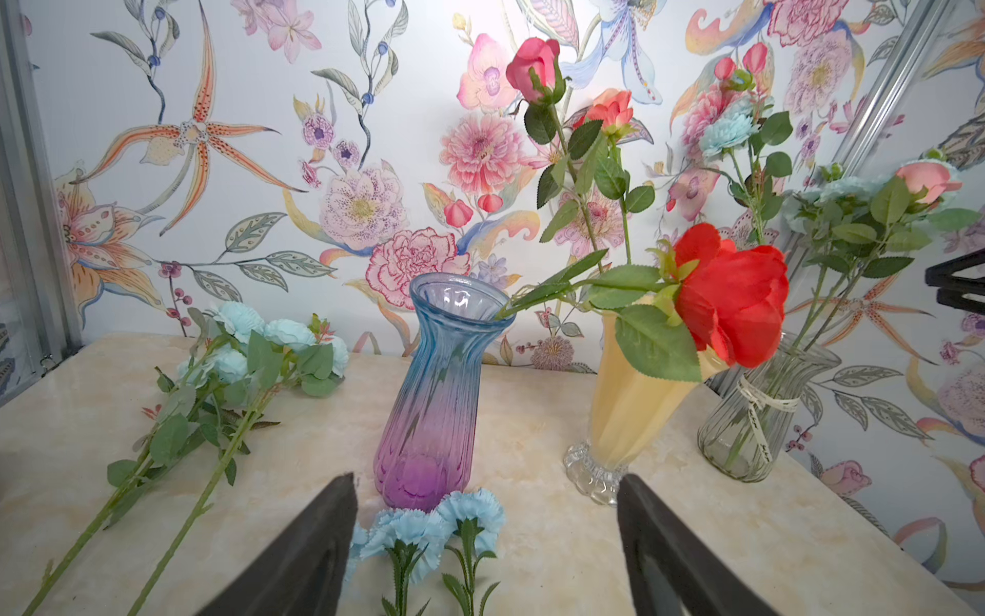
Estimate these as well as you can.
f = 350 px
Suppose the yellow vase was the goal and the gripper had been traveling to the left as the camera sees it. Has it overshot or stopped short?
Overshot.
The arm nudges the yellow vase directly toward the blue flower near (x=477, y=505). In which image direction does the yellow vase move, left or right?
Left.
